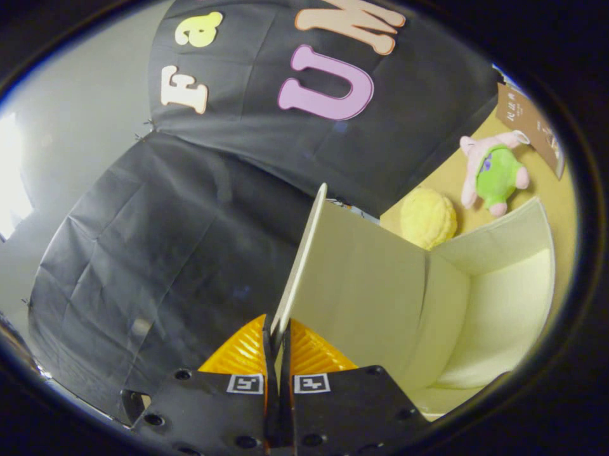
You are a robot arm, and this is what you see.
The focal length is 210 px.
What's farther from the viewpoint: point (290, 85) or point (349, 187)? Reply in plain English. The more distant is point (349, 187).
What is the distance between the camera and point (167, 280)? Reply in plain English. I'd say 56.0 cm.
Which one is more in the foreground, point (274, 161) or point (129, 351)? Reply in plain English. Looks like point (129, 351).
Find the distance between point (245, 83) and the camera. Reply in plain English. Point (245, 83) sits about 61.3 cm away.
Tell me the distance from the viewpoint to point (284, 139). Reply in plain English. About 80.2 cm from the camera.
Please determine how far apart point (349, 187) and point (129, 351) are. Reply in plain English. I get 115.8 cm.
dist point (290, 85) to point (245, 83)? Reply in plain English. Around 19.0 cm.
